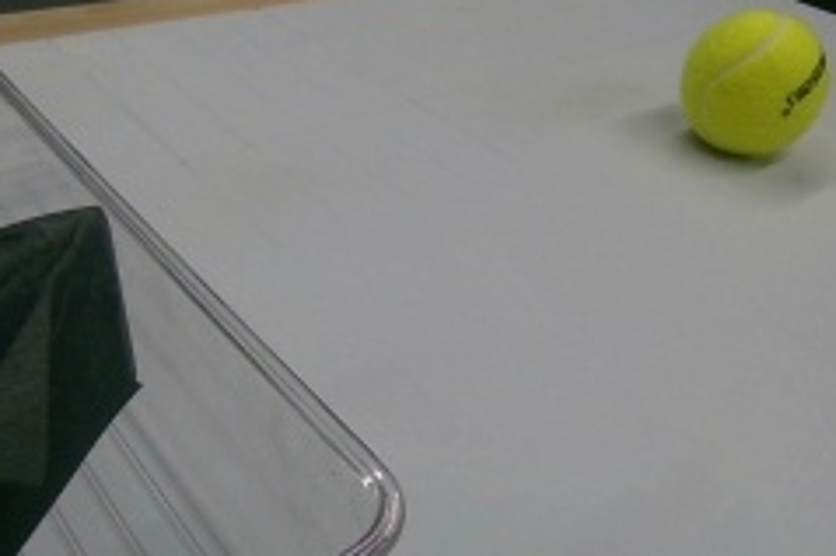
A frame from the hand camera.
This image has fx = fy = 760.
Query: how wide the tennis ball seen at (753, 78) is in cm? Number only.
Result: 6.3
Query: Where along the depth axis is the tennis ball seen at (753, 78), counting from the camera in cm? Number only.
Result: 33.2
